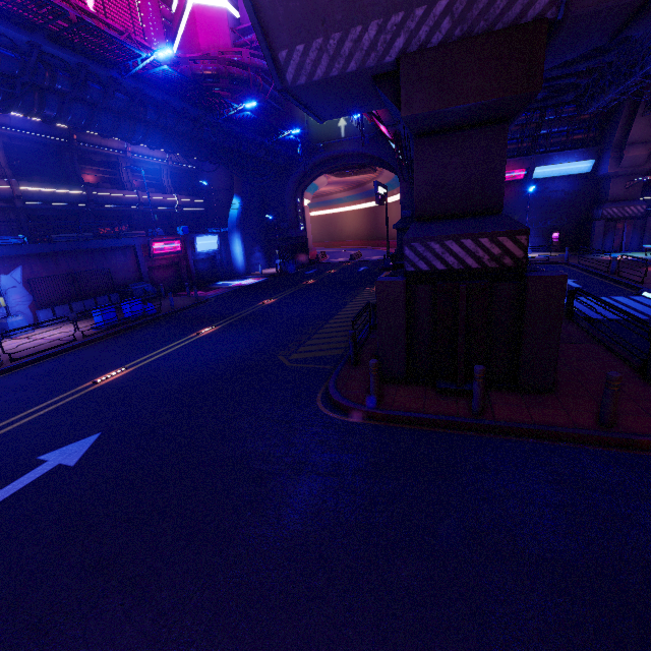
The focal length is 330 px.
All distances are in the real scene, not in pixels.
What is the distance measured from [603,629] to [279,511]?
4.05 metres

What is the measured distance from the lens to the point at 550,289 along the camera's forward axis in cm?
688

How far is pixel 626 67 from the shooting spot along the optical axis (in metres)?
16.5

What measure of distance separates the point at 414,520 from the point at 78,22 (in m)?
19.7

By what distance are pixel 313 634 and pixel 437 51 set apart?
9896mm

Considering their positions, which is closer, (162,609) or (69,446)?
(162,609)

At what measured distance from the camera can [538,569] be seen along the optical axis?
400cm

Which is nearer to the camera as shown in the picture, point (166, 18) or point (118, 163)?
point (118, 163)

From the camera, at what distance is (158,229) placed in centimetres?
2781

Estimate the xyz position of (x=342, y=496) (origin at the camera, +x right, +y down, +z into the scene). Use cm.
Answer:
(28, 281, 534)

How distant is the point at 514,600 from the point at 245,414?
6.08 metres

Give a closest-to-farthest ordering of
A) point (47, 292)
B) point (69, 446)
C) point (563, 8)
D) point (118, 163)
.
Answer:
1. point (563, 8)
2. point (69, 446)
3. point (47, 292)
4. point (118, 163)

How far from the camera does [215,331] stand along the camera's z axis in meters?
15.6

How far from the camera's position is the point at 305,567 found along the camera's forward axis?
14.0ft

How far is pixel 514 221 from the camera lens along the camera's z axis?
7332mm

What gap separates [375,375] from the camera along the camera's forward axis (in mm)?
7391

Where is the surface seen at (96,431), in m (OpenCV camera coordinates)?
(-5.57, 2.58, 7.90)

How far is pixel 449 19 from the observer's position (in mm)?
6328

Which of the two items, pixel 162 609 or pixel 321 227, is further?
pixel 321 227

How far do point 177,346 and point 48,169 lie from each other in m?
22.4

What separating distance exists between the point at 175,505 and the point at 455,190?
341 inches

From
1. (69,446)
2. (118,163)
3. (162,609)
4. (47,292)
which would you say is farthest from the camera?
(118,163)

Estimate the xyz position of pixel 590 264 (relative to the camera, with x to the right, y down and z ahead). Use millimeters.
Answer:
(18787, -4291, 23078)
